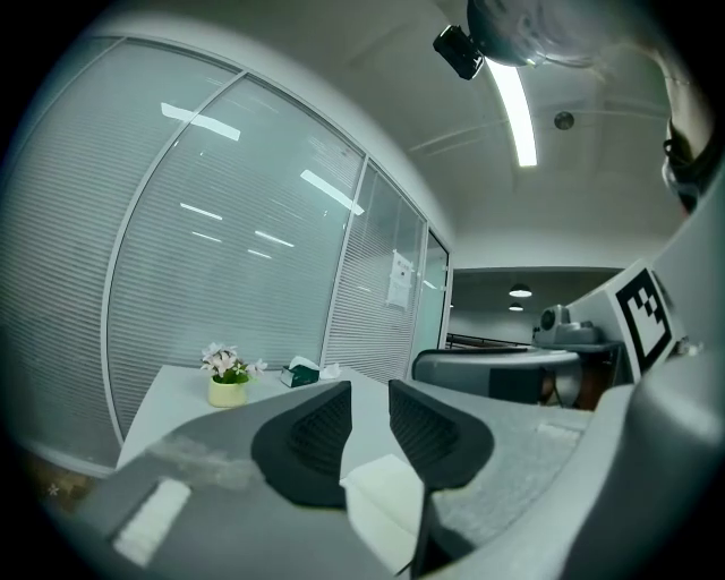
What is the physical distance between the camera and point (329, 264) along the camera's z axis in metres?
0.990

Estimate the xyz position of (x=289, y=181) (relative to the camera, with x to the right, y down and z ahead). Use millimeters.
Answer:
(-411, -605, 775)

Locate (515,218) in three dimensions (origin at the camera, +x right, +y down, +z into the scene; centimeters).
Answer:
(227.3, -116.3, 197.5)

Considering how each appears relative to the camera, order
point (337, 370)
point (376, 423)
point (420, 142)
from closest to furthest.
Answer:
point (376, 423) → point (337, 370) → point (420, 142)

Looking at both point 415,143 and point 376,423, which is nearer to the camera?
point 376,423

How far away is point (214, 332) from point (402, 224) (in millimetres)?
1599

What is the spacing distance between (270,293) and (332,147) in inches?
40.99

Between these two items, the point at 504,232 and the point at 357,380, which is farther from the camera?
the point at 504,232

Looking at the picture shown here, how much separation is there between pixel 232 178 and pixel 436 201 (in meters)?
2.338

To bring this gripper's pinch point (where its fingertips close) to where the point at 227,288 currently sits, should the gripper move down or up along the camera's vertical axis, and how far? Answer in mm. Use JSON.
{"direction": "up", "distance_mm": 80}

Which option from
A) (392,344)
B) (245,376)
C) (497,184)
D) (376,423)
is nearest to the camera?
(245,376)

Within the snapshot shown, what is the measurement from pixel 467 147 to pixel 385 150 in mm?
1293

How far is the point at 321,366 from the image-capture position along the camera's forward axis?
94.8 cm

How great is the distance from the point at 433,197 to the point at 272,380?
8.341 ft

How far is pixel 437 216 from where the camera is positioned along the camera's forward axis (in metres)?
2.109

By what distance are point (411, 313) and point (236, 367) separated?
5.016 ft

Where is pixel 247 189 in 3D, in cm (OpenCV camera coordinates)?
(-55.5, -49.1, 63.2)

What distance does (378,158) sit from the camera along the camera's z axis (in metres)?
1.274

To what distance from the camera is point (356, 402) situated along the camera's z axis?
609 millimetres

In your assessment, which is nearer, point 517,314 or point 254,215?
point 254,215

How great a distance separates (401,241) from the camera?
4.994ft

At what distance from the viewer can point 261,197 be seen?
2.245 ft

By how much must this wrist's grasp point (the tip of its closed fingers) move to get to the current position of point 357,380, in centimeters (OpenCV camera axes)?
(-5.5, 40.9, 75.4)

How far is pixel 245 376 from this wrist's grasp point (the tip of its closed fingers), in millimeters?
519

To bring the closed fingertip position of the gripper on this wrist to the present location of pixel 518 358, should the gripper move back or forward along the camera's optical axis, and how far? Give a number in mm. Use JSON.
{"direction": "back", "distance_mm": 37}

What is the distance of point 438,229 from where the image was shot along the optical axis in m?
2.123

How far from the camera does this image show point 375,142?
4.068 feet
